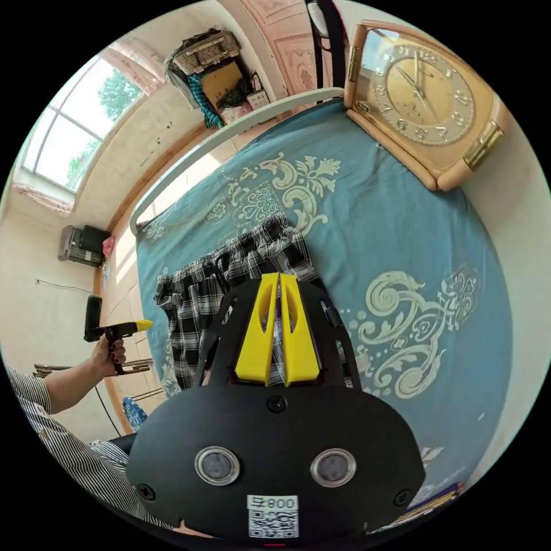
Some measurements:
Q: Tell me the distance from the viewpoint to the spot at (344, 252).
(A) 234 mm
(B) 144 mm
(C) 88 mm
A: (A) 234 mm
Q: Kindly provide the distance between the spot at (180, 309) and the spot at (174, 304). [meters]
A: 0.020 m
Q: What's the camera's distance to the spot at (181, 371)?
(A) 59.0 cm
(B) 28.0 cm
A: (B) 28.0 cm
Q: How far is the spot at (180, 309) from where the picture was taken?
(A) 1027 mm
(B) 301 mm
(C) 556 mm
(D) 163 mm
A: (B) 301 mm
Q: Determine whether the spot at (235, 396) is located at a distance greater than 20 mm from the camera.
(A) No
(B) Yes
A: (B) Yes
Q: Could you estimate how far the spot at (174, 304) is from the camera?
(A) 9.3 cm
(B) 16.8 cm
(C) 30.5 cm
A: (C) 30.5 cm
